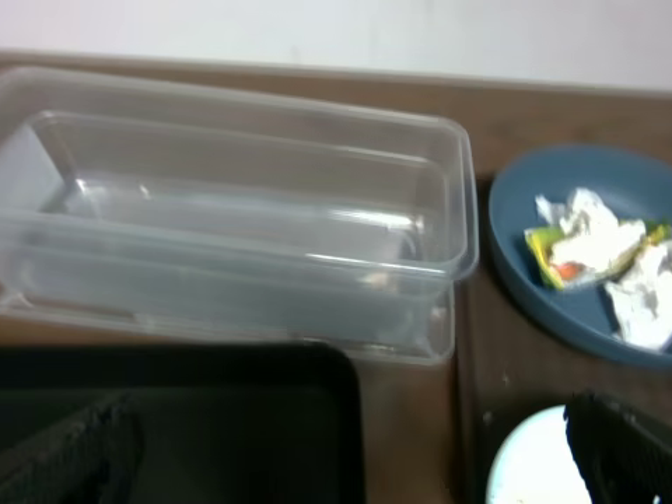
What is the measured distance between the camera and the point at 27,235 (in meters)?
0.25

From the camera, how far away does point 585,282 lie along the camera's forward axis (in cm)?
33.4

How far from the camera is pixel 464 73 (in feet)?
1.78

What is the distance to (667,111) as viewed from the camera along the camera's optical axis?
51.8 cm

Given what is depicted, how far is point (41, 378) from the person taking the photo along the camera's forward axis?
273mm

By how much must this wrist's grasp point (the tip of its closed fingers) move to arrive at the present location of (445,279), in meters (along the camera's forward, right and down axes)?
(0.131, 0.052, -0.020)

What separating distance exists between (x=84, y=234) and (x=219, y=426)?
0.13 m

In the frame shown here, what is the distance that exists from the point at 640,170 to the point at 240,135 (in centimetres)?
33.0

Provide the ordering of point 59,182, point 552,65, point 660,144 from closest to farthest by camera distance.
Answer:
point 59,182 < point 660,144 < point 552,65

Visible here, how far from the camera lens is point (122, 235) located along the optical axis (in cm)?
23.7

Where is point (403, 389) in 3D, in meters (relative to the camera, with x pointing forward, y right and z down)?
(0.289, 0.044, 0.088)

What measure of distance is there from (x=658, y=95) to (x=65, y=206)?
0.66 m

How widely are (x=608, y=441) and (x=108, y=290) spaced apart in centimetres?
29.3

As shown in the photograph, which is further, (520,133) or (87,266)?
(520,133)

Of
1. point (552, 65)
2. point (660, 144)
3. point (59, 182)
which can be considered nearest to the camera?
point (59, 182)

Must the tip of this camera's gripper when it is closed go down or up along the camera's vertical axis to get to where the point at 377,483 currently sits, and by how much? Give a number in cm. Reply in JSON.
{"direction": "down", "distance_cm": 9.6}

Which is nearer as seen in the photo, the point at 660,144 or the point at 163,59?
the point at 660,144

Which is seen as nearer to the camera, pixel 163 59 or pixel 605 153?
pixel 605 153

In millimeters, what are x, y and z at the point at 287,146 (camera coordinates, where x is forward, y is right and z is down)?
(338, -35, -78)

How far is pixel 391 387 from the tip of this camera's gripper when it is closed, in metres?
0.20

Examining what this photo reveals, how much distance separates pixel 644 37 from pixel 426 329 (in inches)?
17.95

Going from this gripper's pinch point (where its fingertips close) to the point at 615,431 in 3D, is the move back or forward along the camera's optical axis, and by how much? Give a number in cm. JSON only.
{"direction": "back", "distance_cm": 1.7}

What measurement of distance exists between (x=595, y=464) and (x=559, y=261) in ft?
0.89

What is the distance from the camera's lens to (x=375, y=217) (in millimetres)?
378

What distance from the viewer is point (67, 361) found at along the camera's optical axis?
0.26m

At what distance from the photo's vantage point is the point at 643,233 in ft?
1.08

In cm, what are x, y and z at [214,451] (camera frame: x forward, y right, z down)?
(26.1, -6.9, 11.4)
